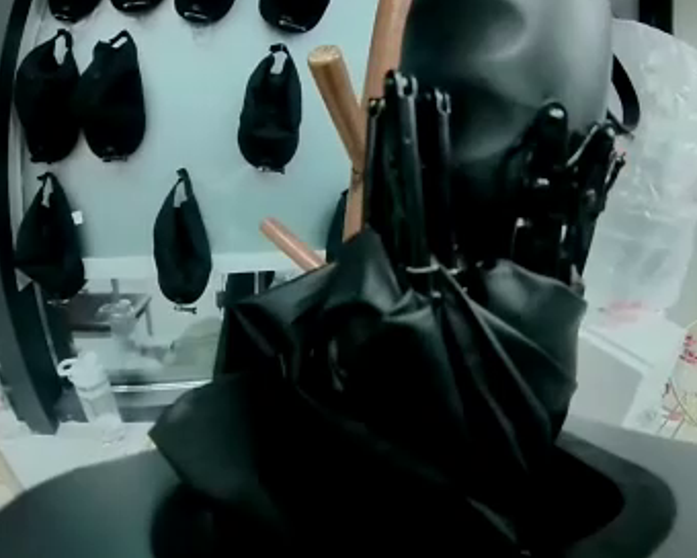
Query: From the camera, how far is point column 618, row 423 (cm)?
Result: 30.7 centimeters.
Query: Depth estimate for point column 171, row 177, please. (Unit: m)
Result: It's about 0.655 meters away.
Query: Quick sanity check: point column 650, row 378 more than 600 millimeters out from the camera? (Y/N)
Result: N
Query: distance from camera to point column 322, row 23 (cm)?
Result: I'd say 61.5 centimeters.
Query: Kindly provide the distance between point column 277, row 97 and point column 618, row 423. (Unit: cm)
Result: Straight line: 84.8 centimeters.
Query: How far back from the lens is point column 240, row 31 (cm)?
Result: Estimated at 57.8 centimeters.
